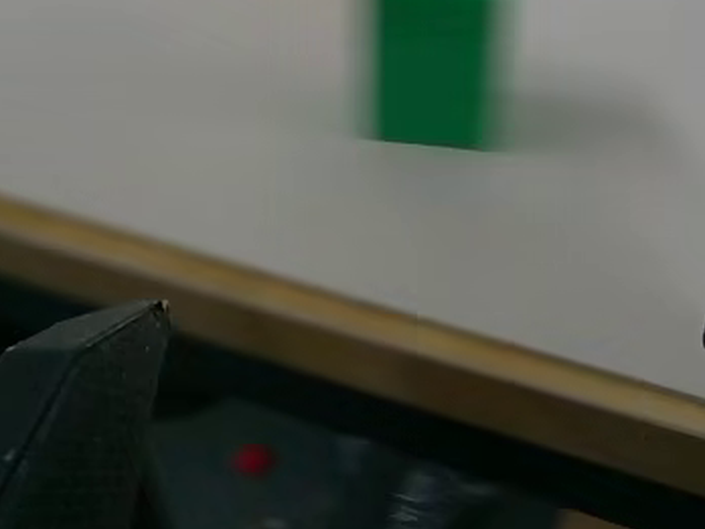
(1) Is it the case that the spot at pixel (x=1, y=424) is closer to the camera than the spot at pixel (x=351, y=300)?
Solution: Yes
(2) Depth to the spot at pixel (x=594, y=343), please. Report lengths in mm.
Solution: 175mm
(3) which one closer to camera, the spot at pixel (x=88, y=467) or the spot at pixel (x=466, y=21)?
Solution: The spot at pixel (x=88, y=467)
